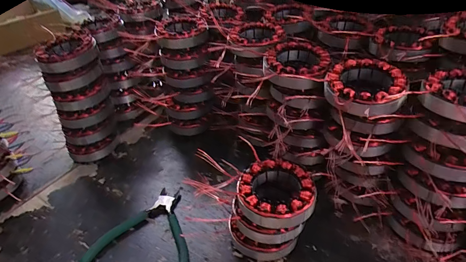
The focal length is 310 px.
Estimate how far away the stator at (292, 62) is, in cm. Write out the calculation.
Opposite edges: (262, 61), (331, 61)
Actual size ≈ 9.0 cm
Size in the image = 331 - 262 = 69 px
Distance from the camera = focal length × actual size / size in the image = 310 × 9.0 / 69 = 40.4 cm
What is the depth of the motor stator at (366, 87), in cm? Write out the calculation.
Opposite edges: (324, 87), (408, 87)
Actual size ≈ 9.7 cm
Size in the image = 408 - 324 = 84 px
Distance from the camera = focal length × actual size / size in the image = 310 × 9.7 / 84 = 35.8 cm
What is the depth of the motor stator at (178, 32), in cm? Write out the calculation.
Opposite edges: (155, 33), (208, 31)
Actual size ≈ 9.0 cm
Size in the image = √((208 - 155)² + (33 - 31)²) = 53 px
Distance from the camera = focal length × actual size / size in the image = 310 × 9.0 / 53 = 52.6 cm
